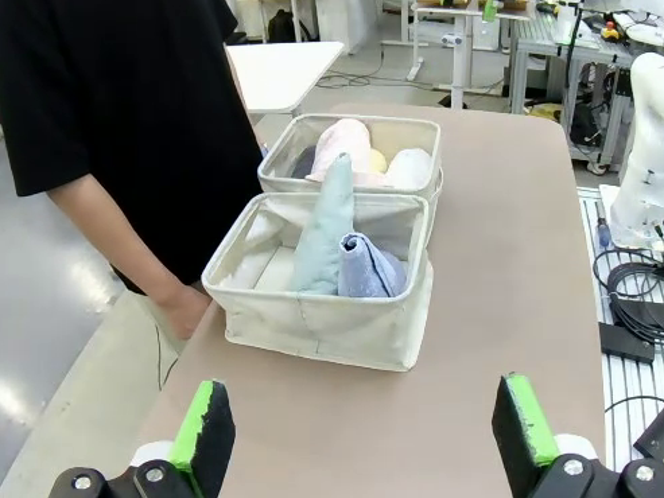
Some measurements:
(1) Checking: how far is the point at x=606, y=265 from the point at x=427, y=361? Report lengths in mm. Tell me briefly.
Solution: Estimated: 548 mm.
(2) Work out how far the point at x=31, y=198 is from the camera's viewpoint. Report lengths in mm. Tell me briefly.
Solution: It's about 2876 mm away.
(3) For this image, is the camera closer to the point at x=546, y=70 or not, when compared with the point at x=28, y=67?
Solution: No.
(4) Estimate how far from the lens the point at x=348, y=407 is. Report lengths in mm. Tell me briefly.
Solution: The camera is 597 mm from the point at x=348, y=407.
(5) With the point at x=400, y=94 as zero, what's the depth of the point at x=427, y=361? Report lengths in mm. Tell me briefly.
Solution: -2751 mm.
